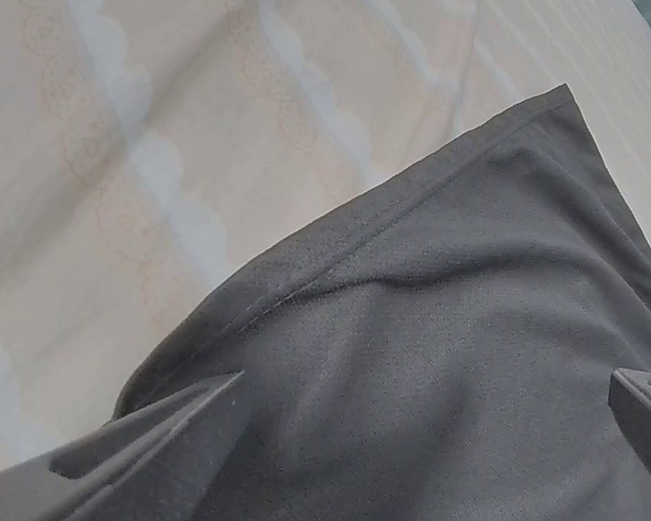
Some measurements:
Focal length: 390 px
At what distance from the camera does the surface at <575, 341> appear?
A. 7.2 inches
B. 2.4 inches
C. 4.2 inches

A

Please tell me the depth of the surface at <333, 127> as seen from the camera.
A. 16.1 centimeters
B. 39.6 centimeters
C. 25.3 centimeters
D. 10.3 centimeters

A

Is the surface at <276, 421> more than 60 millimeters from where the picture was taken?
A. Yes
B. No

A

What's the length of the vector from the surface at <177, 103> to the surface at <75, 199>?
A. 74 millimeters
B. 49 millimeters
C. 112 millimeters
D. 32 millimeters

B

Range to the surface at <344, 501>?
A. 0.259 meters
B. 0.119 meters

B

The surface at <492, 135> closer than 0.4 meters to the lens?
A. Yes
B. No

A

